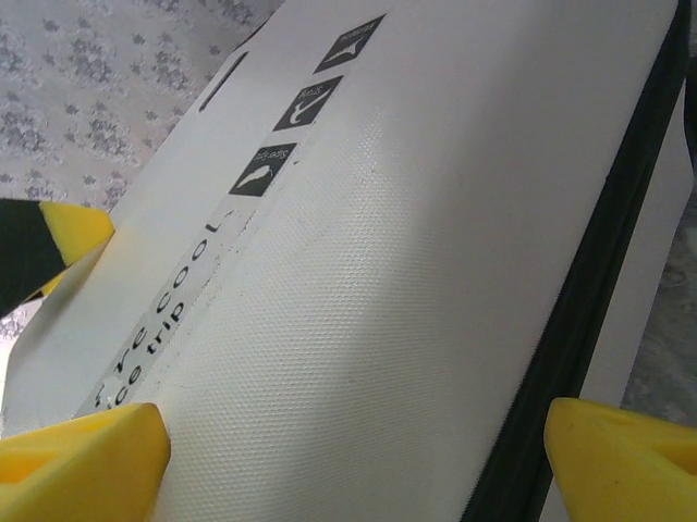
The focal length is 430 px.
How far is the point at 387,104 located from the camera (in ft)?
0.357

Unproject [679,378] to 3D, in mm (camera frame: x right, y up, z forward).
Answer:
(172, -61, 220)

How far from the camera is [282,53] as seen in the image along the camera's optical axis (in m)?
0.210

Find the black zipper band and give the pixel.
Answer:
[594, 294]

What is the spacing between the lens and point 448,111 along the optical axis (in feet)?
0.331

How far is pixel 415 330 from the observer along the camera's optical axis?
8.6 centimetres

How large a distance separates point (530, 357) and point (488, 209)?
0.035 meters

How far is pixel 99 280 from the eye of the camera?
212 millimetres

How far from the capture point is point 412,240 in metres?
0.090

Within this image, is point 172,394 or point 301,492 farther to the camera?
point 172,394

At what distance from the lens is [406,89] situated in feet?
0.356

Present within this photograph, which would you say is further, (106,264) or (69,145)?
(69,145)

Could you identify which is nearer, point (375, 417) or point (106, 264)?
point (375, 417)

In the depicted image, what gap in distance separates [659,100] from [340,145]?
9.0 centimetres

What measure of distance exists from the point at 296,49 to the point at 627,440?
0.637 feet

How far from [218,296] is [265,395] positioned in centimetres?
3.6

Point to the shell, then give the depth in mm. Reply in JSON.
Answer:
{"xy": [381, 272], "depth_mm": 88}

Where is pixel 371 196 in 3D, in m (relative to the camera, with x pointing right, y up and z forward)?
(0.005, 0.015, 0.096)

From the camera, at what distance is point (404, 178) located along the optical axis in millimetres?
95
